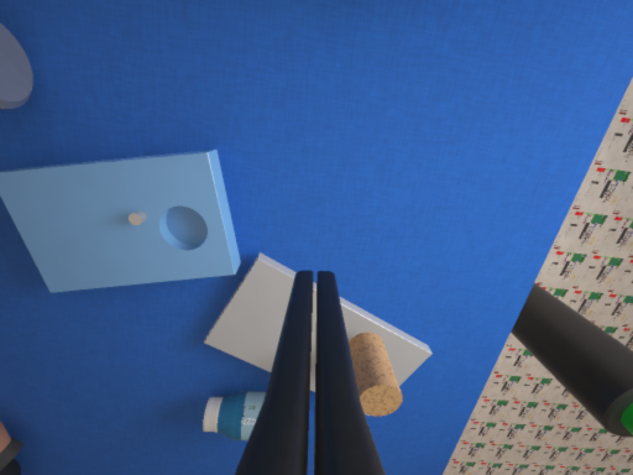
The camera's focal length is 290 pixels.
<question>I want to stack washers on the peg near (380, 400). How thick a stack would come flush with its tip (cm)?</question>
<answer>6 cm</answer>
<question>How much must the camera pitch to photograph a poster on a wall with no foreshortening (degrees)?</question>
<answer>68 degrees</answer>
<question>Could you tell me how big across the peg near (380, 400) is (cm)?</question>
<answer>3 cm</answer>
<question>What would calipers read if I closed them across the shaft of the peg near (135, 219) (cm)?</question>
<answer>1 cm</answer>
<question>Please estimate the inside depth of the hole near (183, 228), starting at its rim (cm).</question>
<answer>1 cm</answer>
